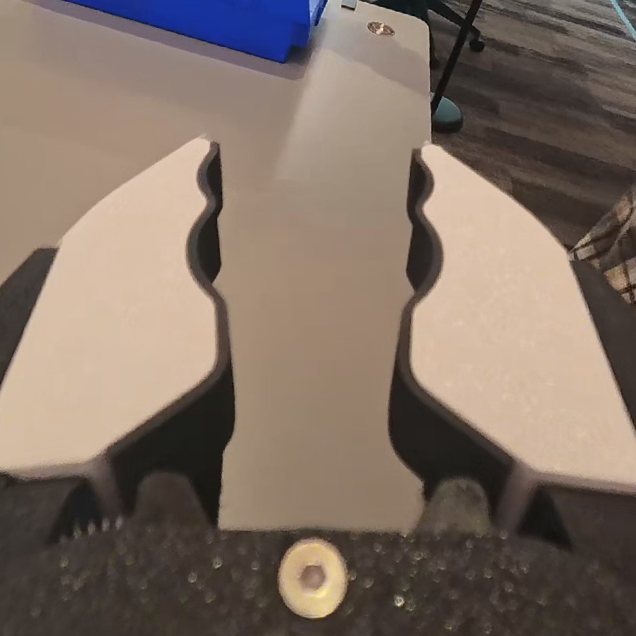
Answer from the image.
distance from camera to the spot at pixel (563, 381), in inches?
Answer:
about 3.0 inches
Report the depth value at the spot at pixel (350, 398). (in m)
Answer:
about 0.328 meters
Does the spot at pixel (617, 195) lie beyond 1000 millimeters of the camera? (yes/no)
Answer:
yes
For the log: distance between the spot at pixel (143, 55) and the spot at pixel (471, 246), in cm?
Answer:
about 49.6 centimeters
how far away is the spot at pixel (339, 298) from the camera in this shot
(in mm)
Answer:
about 369 millimeters
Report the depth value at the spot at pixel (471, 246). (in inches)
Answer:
about 3.7 inches
